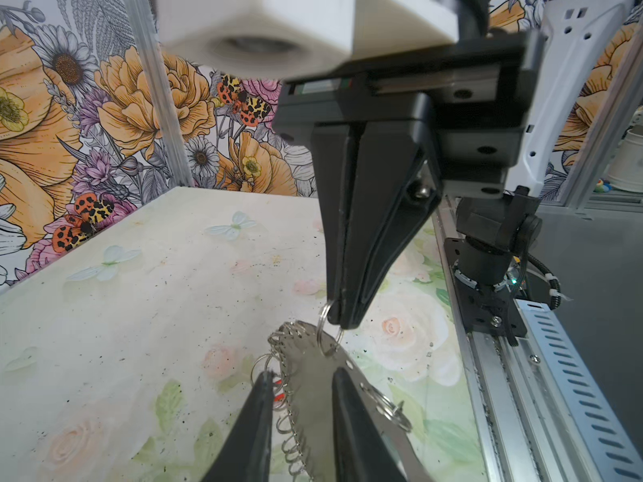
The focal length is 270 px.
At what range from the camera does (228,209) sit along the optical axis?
0.655 metres

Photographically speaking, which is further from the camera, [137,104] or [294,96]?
[137,104]

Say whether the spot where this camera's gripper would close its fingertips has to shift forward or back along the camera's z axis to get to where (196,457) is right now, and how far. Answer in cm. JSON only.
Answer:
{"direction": "forward", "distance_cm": 15.6}

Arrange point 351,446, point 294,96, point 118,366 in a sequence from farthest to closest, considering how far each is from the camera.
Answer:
point 118,366 → point 294,96 → point 351,446

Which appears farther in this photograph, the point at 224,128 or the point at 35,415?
the point at 224,128

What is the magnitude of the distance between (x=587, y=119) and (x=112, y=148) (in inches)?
40.51

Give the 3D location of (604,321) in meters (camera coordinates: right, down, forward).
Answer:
(0.367, 0.098, 0.382)

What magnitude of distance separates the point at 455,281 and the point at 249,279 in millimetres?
326

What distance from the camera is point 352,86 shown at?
0.343ft

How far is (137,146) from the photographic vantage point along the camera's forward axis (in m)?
0.682

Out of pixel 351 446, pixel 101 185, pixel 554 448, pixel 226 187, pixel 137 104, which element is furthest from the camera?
pixel 226 187

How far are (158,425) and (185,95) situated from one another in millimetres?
744

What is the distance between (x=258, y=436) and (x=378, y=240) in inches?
2.79

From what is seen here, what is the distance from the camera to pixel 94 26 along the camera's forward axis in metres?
0.543

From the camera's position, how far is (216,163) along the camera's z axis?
80.5cm

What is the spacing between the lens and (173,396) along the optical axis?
0.296 meters

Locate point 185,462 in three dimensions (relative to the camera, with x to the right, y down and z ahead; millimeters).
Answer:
(-127, 192, 249)

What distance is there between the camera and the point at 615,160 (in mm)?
678

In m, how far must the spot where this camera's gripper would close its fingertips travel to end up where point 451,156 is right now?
0.109

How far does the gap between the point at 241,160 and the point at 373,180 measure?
2.484ft

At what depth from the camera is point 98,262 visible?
0.490 metres

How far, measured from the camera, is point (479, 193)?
133 millimetres

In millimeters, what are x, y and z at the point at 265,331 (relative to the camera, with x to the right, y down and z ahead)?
(-77, 114, 366)

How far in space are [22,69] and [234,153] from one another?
43.9cm

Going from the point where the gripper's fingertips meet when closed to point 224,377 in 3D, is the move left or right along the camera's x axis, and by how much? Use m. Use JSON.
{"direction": "left", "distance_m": 0.107}

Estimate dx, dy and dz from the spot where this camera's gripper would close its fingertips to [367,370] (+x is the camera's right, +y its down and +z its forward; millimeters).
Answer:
(59, 93, 230)

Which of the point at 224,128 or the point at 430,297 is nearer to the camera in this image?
the point at 430,297
